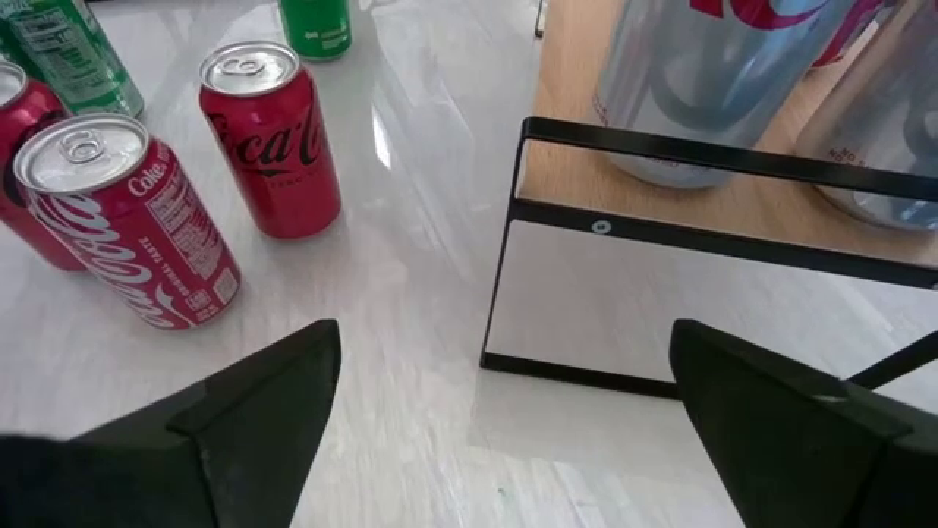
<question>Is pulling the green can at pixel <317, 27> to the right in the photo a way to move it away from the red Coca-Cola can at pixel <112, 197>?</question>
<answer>Yes.</answer>
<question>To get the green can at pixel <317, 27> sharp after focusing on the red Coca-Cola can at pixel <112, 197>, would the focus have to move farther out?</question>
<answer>Yes.</answer>
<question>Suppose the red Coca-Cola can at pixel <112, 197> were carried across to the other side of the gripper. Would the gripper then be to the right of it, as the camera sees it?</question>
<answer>No.</answer>
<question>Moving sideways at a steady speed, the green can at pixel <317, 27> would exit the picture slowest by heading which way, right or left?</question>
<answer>Right.</answer>
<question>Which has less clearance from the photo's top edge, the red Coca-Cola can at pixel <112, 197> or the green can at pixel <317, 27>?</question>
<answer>The green can.</answer>
